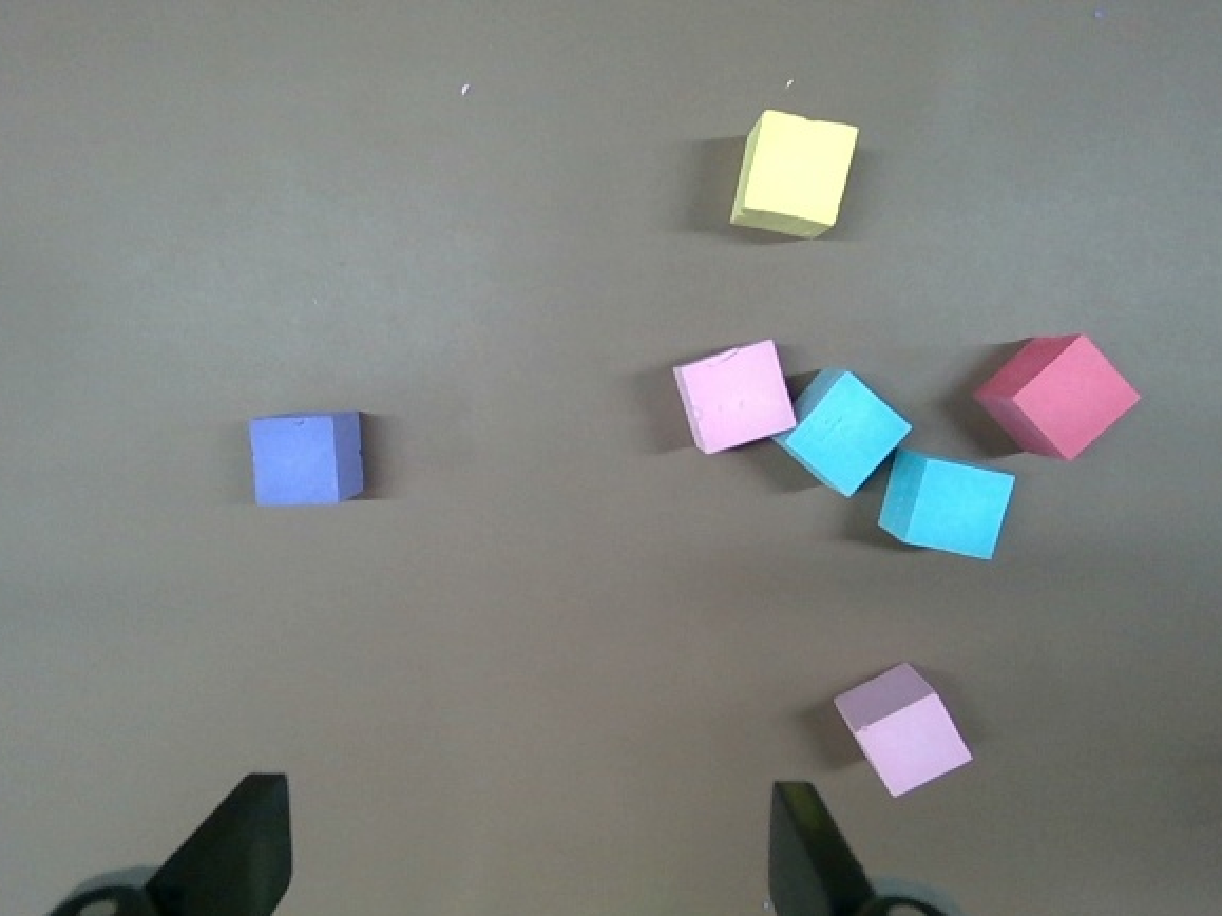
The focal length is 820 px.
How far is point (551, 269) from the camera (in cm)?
58.1
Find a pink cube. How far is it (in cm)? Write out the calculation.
Position in the image: (1056, 395)
Opposite edges: (1017, 353), (1097, 437)
Apparent size = sqrt((1097 - 1017)**2 + (437 - 353)**2) = 116 px
Real size ~ 8.0 cm
Depth = focal length * real size / apparent size = 820 * 8.0 / 116 = 56.6 cm
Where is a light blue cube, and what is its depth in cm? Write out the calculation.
Position in the image: (944, 505)
Opposite edges: (934, 548), (957, 460)
Apparent size = sqrt((957 - 934)**2 + (548 - 460)**2) = 91 px
Real size ~ 6.1 cm
Depth = focal length * real size / apparent size = 820 * 6.1 / 91 = 55.0 cm
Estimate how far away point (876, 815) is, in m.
0.654
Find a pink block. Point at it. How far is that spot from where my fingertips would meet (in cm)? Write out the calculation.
Where the fingertips would meet: pixel (531, 824), depth ~ 16.4 cm
Pink block: pixel (733, 391), depth ~ 53.5 cm
Forward = object depth - fingertip depth = 53.5 - 16.4 = 37.1 cm
Right of the fingertips ~ 10.9 cm
Down from the fingertips ~ -14.3 cm
Total distance = sqrt(forward**2 + right**2 + down**2) = sqrt(37.1**2 + 10.9**2 + (-14.3)**2) = 41.2 cm
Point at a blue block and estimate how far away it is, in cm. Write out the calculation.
Position in the image: (851, 431)
Opposite edges: (803, 397), (879, 464)
Apparent size = sqrt((879 - 803)**2 + (464 - 397)**2) = 101 px
Real size ~ 6.7 cm
Depth = focal length * real size / apparent size = 820 * 6.7 / 101 = 54.4 cm
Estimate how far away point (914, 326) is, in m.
0.580
